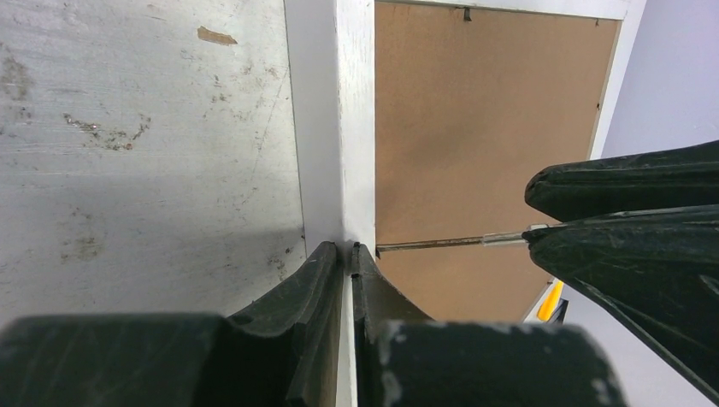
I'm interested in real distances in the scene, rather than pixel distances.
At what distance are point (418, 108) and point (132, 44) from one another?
113 millimetres

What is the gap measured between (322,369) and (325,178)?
0.070 meters

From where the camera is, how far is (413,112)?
168 millimetres

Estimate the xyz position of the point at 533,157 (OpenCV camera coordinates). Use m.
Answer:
(0.142, -0.037, 0.301)

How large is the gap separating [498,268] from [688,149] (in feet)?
0.709

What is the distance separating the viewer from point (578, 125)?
37.7 cm

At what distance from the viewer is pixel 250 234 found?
0.460 feet

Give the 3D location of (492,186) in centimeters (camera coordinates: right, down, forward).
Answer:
(9.1, -1.1, 25.3)

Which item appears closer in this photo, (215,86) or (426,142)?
(215,86)

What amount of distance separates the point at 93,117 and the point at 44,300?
0.050m

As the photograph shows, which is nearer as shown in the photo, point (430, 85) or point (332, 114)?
point (332, 114)

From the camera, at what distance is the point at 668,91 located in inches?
24.18

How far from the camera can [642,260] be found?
0.092 metres

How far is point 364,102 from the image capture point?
134mm

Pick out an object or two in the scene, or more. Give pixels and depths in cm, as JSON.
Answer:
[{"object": "backing board", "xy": [485, 126], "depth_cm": 22.3}, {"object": "screwdriver shaft", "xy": [434, 244], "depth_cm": 21.3}]

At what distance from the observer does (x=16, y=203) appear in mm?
87

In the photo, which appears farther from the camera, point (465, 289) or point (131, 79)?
point (465, 289)

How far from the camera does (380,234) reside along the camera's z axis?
174 mm
